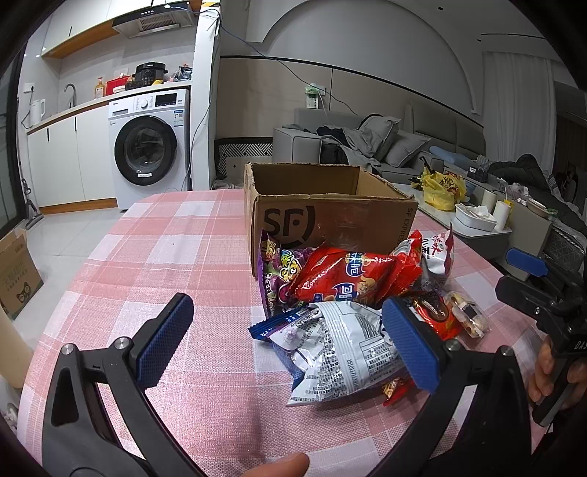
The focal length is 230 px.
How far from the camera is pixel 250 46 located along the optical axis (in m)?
1.667

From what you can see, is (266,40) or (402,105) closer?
(266,40)

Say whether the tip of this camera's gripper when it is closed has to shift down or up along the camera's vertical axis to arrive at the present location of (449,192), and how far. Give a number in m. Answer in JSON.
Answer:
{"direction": "up", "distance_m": 0.260}

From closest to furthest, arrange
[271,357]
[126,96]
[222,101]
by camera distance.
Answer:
[271,357] → [126,96] → [222,101]

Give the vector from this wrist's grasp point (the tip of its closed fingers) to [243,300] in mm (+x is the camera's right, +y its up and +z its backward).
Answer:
(-59, -53, -148)

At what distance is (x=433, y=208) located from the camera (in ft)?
3.406

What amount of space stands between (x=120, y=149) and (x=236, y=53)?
142.7 cm

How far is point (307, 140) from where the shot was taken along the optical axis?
1.631 m

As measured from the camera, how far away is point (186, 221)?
18.40 inches

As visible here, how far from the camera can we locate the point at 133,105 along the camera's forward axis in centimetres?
129.5

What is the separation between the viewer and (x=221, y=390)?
6.53 inches

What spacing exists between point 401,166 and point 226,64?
2090mm

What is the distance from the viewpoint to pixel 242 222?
0.479 meters

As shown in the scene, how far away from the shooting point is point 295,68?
6.121 ft

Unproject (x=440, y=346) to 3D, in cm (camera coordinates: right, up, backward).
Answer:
(5.6, -4.2, -6.2)

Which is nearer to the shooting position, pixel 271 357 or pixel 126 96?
pixel 271 357

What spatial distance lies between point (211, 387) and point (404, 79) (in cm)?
326.7

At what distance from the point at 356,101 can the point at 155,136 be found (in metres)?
2.094

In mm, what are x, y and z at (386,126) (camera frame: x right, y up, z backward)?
(1021, 1119, -2025)

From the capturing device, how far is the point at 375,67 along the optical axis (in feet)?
6.530

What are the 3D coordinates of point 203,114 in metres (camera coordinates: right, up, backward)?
(-0.674, 0.932, -1.512)

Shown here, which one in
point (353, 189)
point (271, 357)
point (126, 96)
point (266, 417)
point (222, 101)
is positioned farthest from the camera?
point (222, 101)

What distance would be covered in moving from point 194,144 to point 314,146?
0.954 m

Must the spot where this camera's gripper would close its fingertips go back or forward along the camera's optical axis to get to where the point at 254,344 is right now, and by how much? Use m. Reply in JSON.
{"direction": "forward", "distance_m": 0.089}

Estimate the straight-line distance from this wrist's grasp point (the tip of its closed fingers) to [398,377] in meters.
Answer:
0.130

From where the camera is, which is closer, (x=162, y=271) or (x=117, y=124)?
(x=162, y=271)

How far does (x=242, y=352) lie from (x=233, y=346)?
0.039 feet
